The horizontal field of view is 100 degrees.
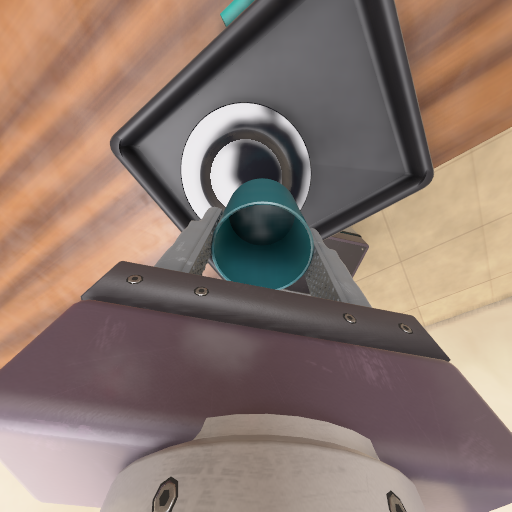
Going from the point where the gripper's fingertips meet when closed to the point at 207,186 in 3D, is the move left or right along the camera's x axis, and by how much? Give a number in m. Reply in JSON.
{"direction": "left", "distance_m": 0.067}

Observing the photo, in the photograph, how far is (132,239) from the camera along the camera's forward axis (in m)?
0.333

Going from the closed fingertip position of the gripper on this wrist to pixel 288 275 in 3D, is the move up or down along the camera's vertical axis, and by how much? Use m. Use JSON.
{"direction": "down", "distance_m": 0.037}

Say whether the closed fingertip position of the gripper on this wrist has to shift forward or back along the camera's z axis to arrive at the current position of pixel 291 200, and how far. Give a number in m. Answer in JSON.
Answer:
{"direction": "back", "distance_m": 0.024}

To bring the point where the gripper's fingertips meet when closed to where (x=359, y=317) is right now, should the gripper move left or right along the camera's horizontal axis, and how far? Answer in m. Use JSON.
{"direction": "right", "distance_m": 0.031}

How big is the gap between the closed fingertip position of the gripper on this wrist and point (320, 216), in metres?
0.147

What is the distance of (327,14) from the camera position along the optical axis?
0.203 meters

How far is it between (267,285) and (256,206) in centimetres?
8.3

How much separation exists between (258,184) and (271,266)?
0.070 meters

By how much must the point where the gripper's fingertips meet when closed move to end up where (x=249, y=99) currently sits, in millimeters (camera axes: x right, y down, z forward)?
(-12, -151, 52)

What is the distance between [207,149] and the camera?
0.250m

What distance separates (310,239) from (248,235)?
0.311 ft

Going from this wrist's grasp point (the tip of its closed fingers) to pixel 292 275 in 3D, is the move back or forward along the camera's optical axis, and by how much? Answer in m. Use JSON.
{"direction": "back", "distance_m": 0.021}

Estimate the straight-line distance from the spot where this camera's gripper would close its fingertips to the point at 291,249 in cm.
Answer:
3.2

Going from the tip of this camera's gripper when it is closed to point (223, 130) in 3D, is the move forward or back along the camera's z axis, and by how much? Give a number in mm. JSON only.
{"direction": "forward", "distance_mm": 56}

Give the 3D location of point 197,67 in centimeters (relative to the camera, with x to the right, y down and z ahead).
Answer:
(-5.5, -17.9, 20.3)

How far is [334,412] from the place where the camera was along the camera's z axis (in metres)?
0.045

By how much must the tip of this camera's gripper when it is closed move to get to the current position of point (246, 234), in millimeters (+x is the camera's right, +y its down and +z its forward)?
(-15, -1, 40)

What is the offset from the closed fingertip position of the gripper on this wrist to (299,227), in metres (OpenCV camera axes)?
(0.033, -0.003, 0.004)

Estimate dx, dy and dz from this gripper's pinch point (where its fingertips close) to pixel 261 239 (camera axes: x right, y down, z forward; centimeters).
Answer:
(0.1, 0.4, 4.2)
